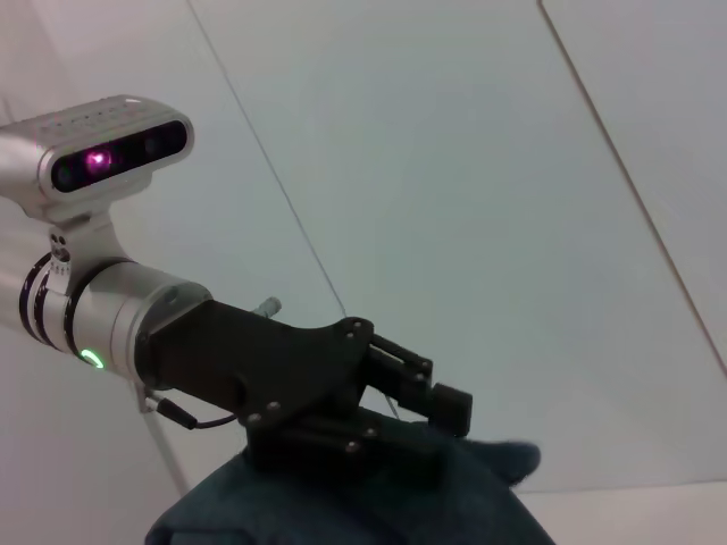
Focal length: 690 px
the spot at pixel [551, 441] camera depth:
61.4 cm
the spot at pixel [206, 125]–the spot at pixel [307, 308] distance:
24.2 cm
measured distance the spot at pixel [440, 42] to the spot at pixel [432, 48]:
0.9 cm
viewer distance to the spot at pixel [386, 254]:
65.7 cm
